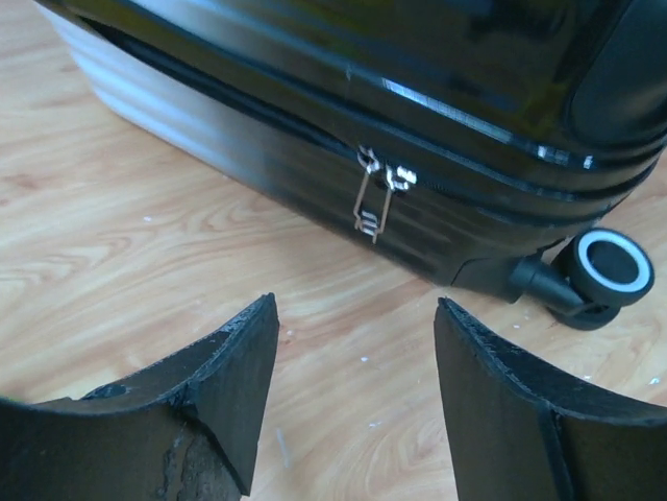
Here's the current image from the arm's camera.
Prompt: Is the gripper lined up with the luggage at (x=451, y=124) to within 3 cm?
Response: no

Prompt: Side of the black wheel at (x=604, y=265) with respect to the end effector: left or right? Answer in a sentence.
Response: Measured against the claw, the black wheel at (x=604, y=265) lies right.

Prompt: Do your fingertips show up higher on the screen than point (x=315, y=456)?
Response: Yes.

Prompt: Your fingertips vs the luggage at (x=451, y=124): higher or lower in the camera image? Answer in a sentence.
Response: In the camera image, the fingertips appear lower than the luggage at (x=451, y=124).

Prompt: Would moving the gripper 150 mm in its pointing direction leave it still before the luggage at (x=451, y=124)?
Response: no

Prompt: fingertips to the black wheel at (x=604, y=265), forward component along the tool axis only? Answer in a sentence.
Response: The fingertips would draw even with the black wheel at (x=604, y=265) after a forward move of 8.5 cm.

